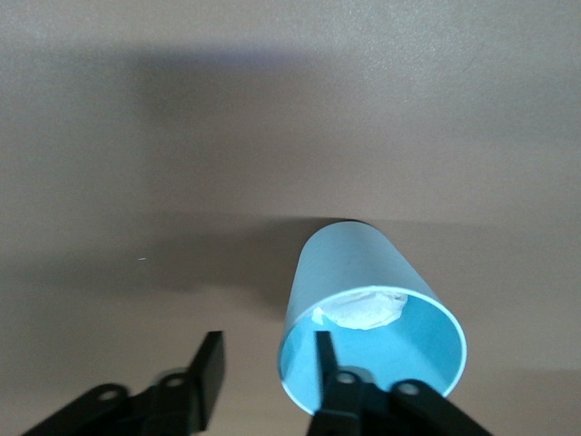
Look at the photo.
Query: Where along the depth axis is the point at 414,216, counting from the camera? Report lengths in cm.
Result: It's about 20 centimetres away.
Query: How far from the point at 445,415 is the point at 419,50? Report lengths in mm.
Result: Straight line: 152 millimetres.
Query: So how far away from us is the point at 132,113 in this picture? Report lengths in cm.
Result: Estimated at 18 centimetres.
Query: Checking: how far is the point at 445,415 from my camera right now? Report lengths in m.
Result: Looks like 0.10 metres.
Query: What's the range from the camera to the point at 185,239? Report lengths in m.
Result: I'd estimate 0.21 metres.
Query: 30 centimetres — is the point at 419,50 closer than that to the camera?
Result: Yep.
